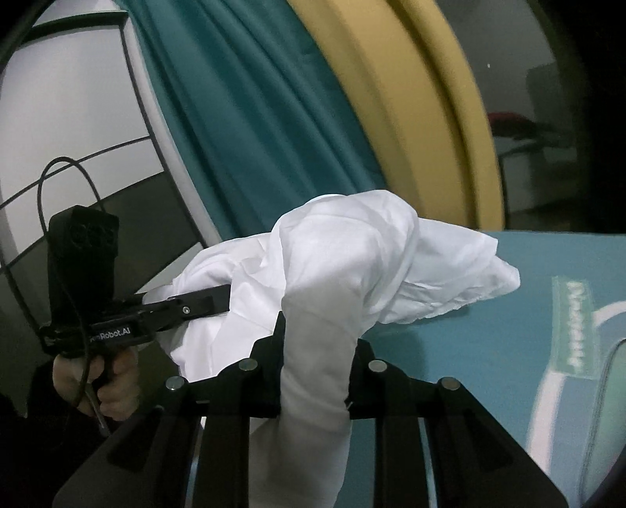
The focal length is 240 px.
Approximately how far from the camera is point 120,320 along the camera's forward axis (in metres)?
0.101

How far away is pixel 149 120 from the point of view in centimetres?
50.3

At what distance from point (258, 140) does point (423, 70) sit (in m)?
0.427

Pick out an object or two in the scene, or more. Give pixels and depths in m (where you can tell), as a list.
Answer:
- garment [352, 250]
- mat [469, 351]: 0.191 m

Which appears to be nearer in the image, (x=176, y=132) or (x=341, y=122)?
(x=341, y=122)

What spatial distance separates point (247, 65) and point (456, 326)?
68.2 centimetres

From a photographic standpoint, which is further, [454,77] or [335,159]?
[335,159]

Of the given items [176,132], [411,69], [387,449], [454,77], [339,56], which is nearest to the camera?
[387,449]

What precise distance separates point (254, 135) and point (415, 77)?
1.348 feet

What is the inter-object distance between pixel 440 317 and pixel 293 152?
499 millimetres

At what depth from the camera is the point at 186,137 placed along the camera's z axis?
551 millimetres

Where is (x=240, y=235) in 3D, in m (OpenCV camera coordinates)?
(-0.216, -0.074, 0.707)

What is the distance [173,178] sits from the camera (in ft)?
1.927

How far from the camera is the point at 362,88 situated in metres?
0.382

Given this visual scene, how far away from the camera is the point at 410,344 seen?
241 millimetres

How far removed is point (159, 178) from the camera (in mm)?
553

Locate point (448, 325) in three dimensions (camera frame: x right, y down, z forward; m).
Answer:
(0.155, 0.075, 0.235)

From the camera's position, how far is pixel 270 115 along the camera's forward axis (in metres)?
0.520
